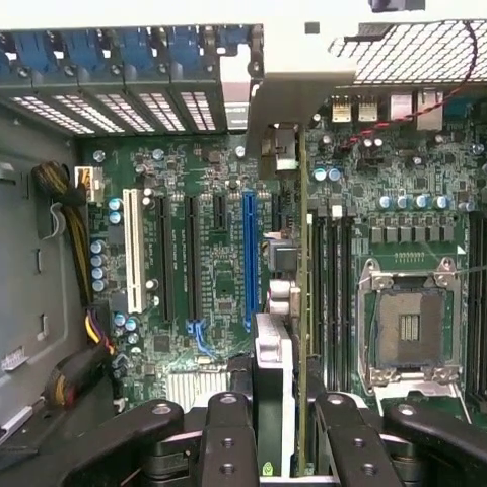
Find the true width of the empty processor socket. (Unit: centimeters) 4.7 cm
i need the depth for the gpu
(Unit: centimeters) 13.7 cm
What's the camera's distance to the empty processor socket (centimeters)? 29.4 cm
